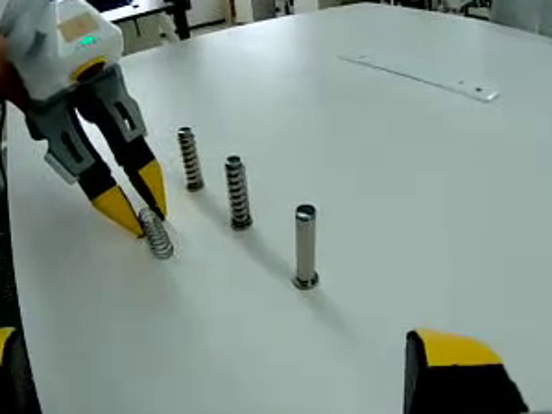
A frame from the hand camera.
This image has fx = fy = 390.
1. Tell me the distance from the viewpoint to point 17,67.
Approximately 20.3 cm
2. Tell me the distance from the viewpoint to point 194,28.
Approximately 472.5 cm
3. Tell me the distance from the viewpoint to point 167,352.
Approximately 21.4 cm
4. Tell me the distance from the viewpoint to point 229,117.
Approximately 48.0 cm
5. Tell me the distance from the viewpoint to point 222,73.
Approximately 63.8 cm
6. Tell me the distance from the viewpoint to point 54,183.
Approximately 37.6 cm
